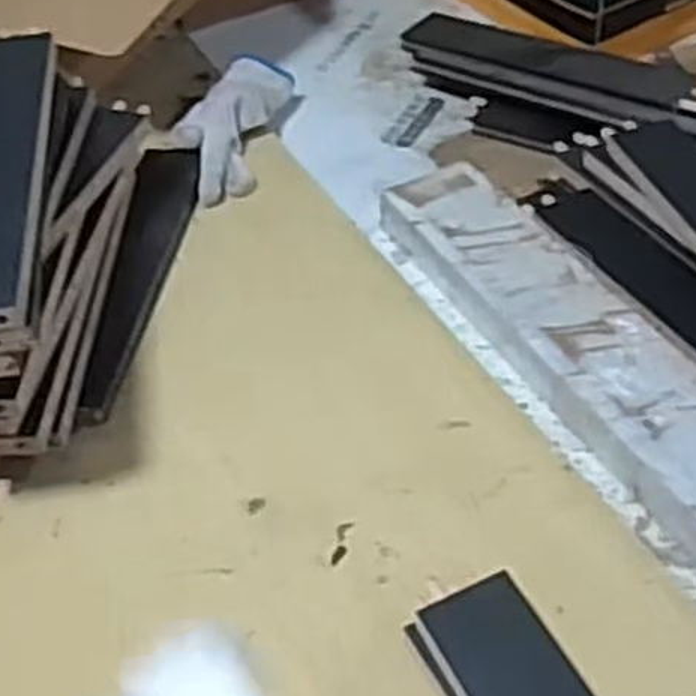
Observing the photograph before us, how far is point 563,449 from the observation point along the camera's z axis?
726 millimetres

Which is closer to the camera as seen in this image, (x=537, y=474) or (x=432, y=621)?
(x=432, y=621)

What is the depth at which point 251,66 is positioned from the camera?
3.264ft

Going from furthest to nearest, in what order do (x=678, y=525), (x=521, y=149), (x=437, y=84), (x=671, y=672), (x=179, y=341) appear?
(x=437, y=84) > (x=521, y=149) > (x=179, y=341) > (x=678, y=525) > (x=671, y=672)

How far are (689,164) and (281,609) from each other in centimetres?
43.2

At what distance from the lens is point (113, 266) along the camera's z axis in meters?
0.84

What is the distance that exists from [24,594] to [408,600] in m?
0.22

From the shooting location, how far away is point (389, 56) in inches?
42.83

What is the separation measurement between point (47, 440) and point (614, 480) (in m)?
0.35

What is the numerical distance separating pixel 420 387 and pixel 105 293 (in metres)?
0.25

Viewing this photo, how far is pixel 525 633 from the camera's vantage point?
0.58 m

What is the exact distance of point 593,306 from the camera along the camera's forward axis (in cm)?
76.3

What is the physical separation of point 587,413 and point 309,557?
0.630 ft

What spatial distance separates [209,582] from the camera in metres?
0.66

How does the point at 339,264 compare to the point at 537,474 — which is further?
the point at 339,264

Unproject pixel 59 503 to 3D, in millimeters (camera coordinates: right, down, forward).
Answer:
(-177, 95, 712)

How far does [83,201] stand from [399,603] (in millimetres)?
358

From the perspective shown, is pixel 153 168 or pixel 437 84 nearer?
pixel 153 168

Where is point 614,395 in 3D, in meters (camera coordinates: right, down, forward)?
(0.166, 0.029, 0.704)

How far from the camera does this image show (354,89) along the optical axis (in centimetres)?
104.8

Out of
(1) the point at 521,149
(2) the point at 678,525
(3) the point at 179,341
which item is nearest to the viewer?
(2) the point at 678,525

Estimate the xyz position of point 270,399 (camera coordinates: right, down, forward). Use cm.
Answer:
(-5.1, 3.4, 75.8)

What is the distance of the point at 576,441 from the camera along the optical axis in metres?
0.73
